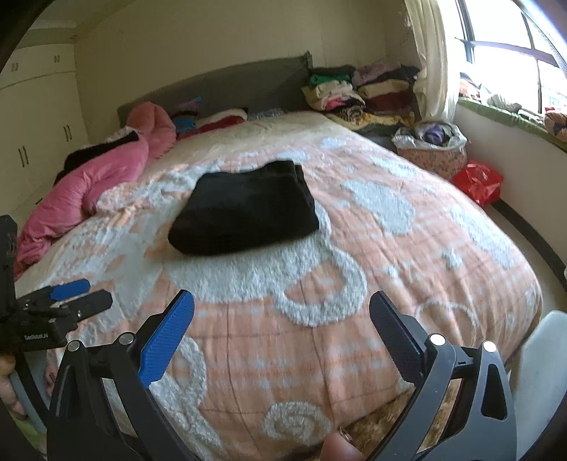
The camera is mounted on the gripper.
**Question:** Check which of pixel (423, 290) and pixel (399, 88) is farther from the camera.
**Answer:** Pixel (399, 88).

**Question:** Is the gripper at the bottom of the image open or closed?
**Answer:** The gripper is open.

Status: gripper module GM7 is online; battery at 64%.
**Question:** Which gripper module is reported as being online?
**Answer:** Module GM7

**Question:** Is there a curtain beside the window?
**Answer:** Yes, there is.

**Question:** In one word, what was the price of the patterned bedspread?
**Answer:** Unknown

**Question:** Quick check: how far is pixel (316, 285) from the stacked clothes near (381, 90)? Roughly is fine.
**Answer:** 1.80 meters.

